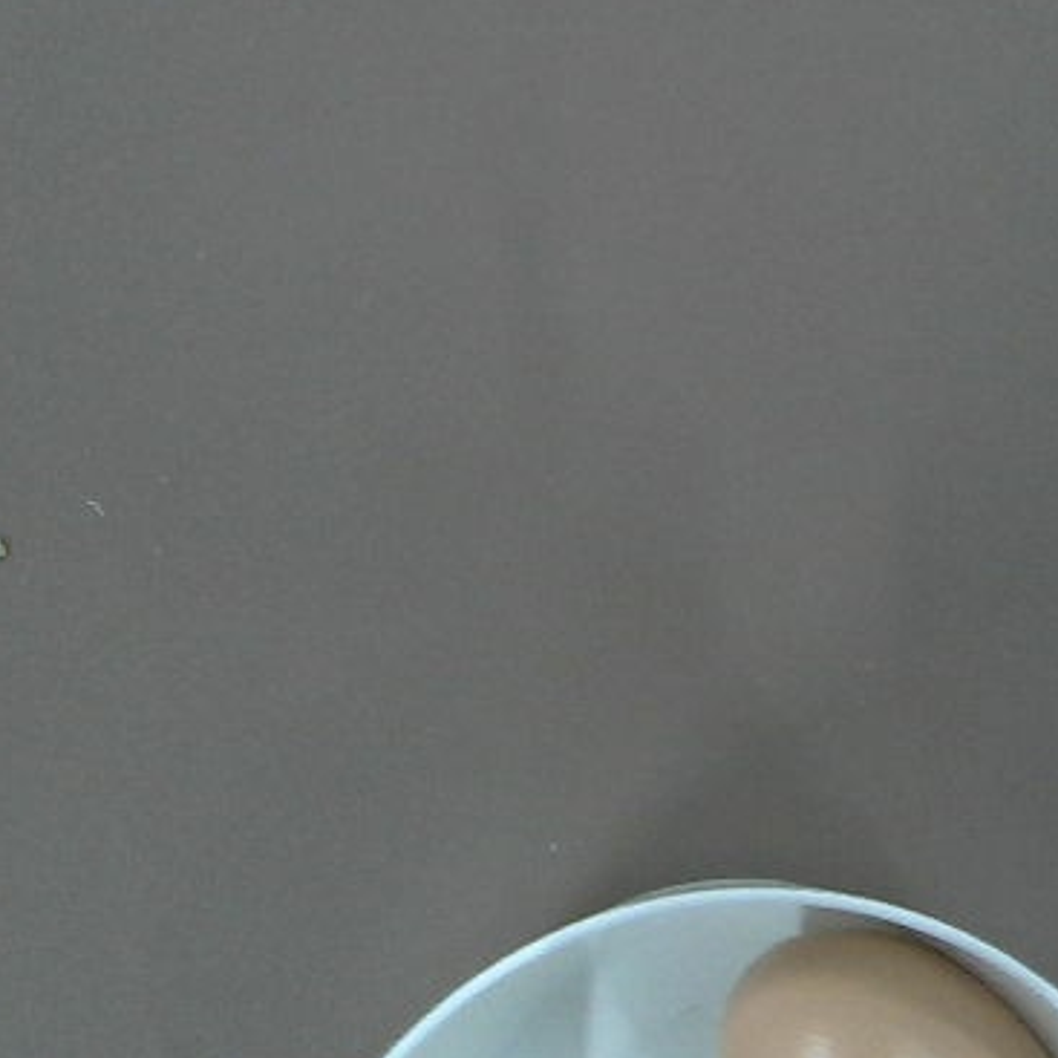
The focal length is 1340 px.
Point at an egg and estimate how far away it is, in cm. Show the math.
Position in the image: (848, 1021)
Endpoints: (725, 1023), (1024, 1023)
Apparent span = 1024 - 725 = 299 px
True span ~ 4.0 cm
Distance = focal length * true span / apparent span = 1340 * 4.0 / 299 = 17.9 cm
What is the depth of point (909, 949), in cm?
18.6
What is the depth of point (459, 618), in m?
0.21
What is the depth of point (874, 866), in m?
0.21
